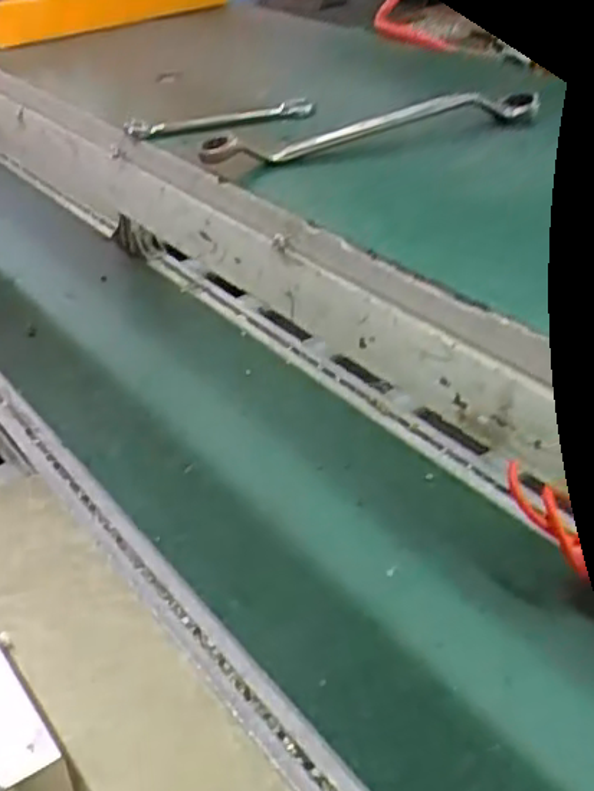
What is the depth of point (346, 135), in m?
0.521
